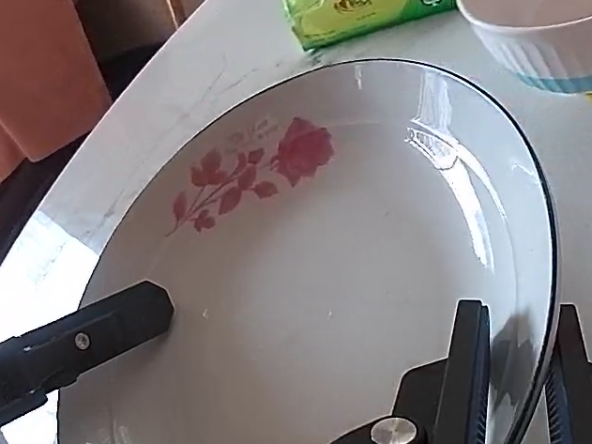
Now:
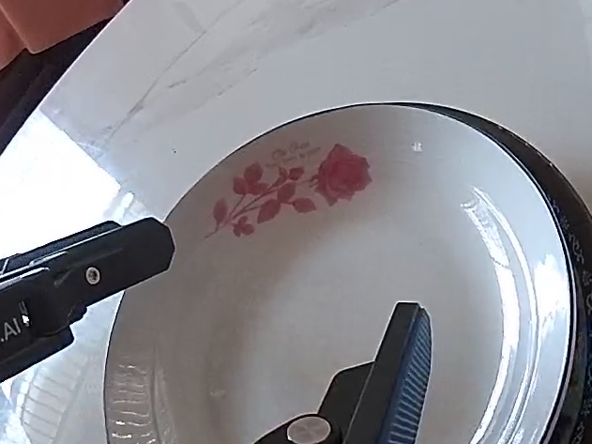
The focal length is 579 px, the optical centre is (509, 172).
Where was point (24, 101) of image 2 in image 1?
[27, 206]
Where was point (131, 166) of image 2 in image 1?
hidden
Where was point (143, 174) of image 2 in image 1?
hidden
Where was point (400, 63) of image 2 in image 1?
hidden
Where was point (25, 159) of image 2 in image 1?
[23, 262]
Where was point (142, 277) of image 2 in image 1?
moved
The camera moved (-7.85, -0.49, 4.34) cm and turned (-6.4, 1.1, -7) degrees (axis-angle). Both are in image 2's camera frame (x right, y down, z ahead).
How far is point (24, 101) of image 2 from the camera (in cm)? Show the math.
Same point in image 1: (27, 206)
Lens distortion: too large to triangulate
Estimated depth: about 148.0 cm
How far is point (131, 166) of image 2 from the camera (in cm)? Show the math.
Same point in image 1: hidden, so can't triangulate
Estimated depth: about 30.7 cm
